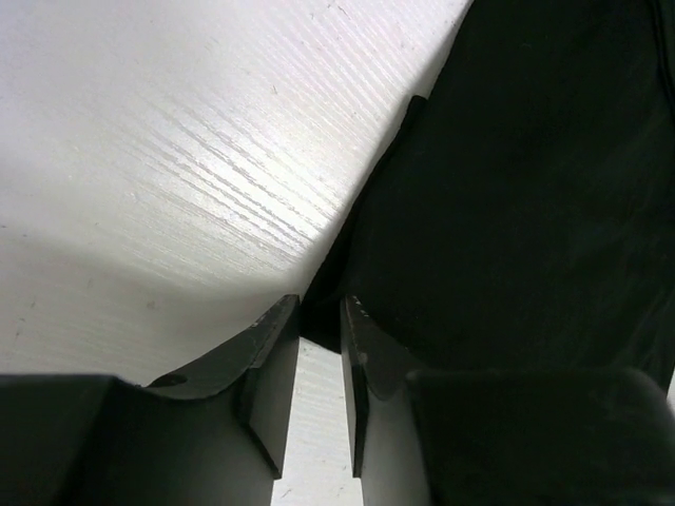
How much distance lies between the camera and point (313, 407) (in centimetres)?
17.0

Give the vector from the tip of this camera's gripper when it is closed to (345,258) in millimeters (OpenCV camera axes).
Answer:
(11, -17, 14)

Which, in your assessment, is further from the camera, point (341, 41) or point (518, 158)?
point (518, 158)

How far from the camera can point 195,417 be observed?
5.7 cm

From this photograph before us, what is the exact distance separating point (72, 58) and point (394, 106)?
0.11 metres

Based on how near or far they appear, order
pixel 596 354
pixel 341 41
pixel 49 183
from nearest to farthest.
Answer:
pixel 49 183
pixel 341 41
pixel 596 354

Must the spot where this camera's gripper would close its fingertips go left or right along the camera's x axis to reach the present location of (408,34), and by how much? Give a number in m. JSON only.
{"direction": "right", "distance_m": 0.036}

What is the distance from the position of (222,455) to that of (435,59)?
0.553 ft

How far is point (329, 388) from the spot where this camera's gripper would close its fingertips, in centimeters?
4.5

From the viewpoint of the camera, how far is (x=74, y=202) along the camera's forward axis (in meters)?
0.11

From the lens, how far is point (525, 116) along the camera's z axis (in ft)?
0.69

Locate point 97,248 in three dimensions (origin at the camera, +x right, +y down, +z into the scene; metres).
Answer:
(-0.066, -0.003, 0.116)

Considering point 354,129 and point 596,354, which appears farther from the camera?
point 596,354

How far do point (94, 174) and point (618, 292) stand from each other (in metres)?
0.35

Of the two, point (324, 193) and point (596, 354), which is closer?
point (324, 193)

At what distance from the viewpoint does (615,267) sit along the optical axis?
0.991 ft

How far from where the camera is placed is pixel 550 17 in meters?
0.21

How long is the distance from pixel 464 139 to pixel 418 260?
6.0 cm

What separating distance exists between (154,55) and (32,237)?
0.06 m

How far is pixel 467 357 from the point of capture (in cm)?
22.0

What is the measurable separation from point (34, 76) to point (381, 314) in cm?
14.0

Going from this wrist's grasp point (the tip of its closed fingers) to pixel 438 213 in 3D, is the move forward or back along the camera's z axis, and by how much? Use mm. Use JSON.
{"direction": "forward", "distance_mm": 39}

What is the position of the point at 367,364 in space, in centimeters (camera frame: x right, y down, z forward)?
(0.8, 2.2, 8.7)

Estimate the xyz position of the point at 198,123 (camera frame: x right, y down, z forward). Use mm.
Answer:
(-40, -41, 125)

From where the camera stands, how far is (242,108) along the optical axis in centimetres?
13.1

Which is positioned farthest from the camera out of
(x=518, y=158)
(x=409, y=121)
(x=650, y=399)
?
(x=518, y=158)

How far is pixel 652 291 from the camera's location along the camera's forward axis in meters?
0.35
